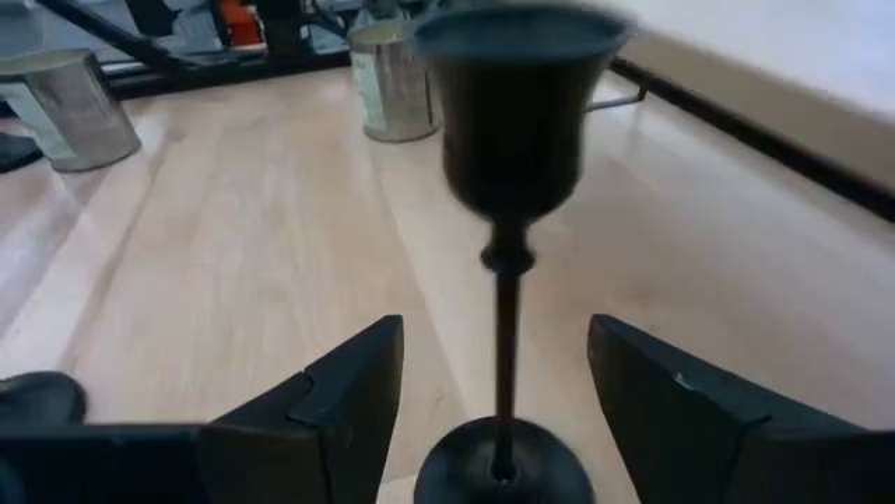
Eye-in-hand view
The up/down offset of the candle stick holder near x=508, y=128 from the tool axis, in the gripper frame, is 2 inches up.
